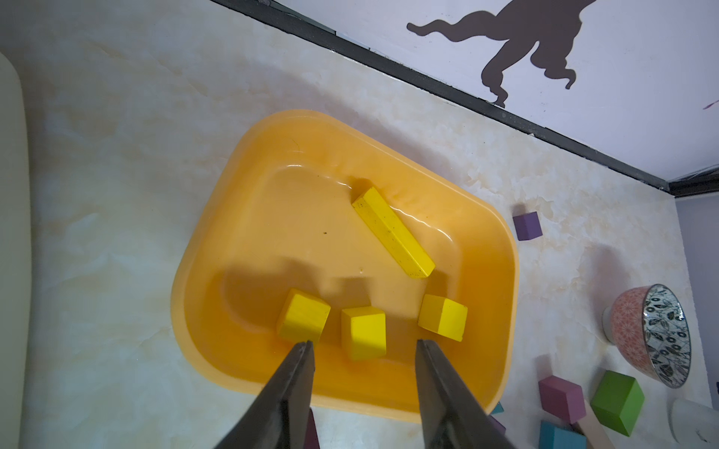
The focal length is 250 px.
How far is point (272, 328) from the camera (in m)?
0.195
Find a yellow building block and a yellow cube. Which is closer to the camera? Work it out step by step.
Yellow building block: pixel (370, 204), depth ≈ 21.6 cm
Yellow cube: pixel (305, 311), depth ≈ 17.9 cm
Comparison: 17.9 < 21.6
Closer to the camera: yellow cube
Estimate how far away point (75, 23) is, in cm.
18.1
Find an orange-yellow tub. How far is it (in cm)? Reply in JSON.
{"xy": [281, 234], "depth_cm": 20.9}
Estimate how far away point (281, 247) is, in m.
0.208
